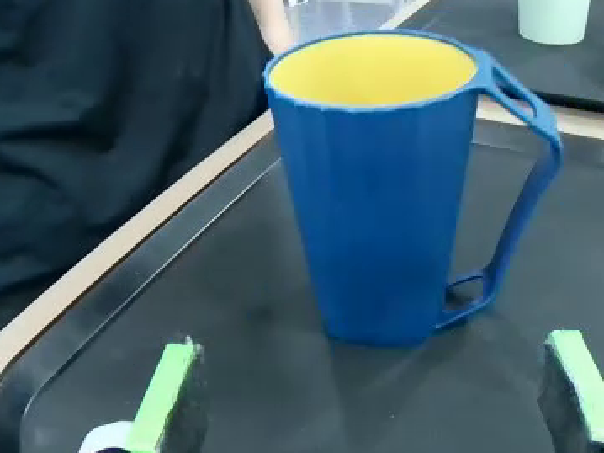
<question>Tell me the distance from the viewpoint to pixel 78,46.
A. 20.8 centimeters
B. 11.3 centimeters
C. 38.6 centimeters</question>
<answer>C</answer>
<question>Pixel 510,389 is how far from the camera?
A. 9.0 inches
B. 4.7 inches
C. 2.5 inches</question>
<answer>A</answer>
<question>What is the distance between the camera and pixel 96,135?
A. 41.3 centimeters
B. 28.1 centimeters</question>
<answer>A</answer>
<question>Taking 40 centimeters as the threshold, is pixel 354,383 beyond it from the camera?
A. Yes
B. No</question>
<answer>B</answer>
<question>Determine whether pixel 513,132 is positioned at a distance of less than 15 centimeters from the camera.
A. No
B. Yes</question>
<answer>A</answer>
